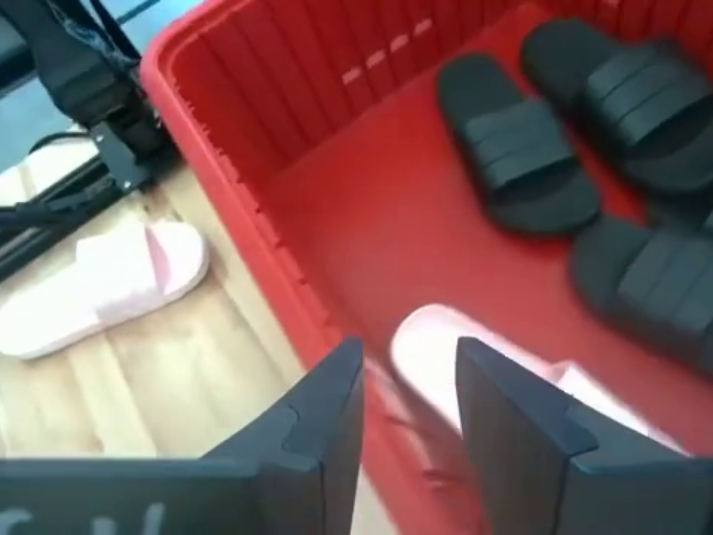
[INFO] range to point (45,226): 60 centimetres
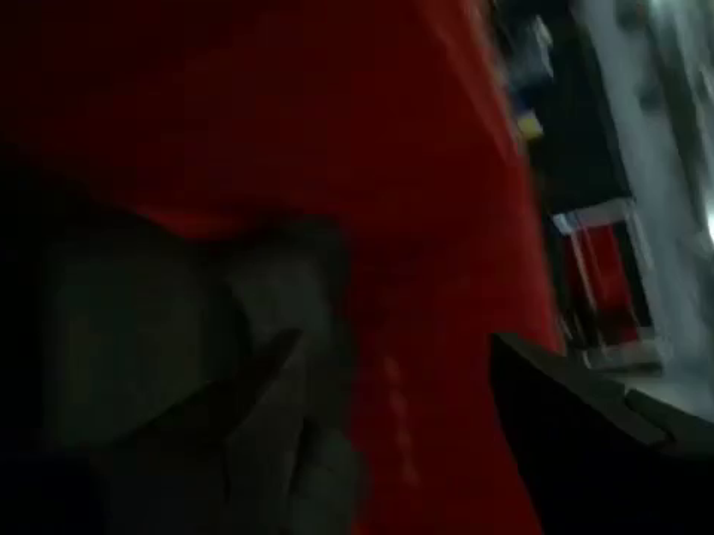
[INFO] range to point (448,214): 41 centimetres
